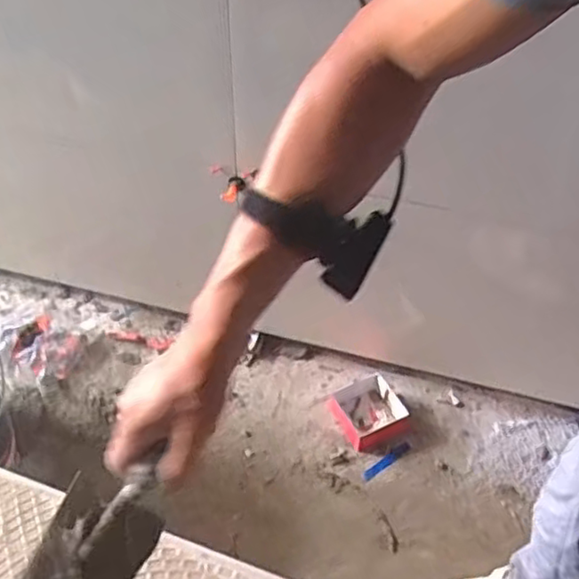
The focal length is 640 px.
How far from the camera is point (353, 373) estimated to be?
133.0 cm

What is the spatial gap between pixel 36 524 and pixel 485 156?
1.093 m

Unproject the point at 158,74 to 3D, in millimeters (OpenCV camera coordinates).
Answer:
(-223, -367, 1082)

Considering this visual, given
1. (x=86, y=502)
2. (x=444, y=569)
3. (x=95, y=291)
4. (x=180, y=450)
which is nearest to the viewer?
(x=180, y=450)

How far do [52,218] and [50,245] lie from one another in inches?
3.15

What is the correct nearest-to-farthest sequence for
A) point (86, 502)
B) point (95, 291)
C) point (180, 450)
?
point (180, 450) < point (86, 502) < point (95, 291)

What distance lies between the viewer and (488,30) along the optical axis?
345 millimetres

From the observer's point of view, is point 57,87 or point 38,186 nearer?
point 57,87

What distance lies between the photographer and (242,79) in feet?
3.280

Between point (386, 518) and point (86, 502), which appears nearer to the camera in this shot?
point (86, 502)

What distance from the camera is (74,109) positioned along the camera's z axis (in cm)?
113.6

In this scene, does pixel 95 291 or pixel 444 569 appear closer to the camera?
pixel 444 569

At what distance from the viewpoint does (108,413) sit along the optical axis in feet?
4.135

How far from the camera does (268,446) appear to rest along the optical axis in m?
1.247

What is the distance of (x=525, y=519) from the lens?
1.137m

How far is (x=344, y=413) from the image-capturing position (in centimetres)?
128.6

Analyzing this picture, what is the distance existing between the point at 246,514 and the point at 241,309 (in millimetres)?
760

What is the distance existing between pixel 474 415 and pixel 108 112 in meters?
0.904

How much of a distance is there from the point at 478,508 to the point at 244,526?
1.361 ft

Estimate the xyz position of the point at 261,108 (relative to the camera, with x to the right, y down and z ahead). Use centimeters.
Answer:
(-4.6, -29.9, 105.8)

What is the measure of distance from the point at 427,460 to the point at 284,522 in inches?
11.71

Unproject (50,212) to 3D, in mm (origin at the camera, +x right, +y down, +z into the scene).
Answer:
(-496, -160, 1312)

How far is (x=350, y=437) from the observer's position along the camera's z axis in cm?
125.2
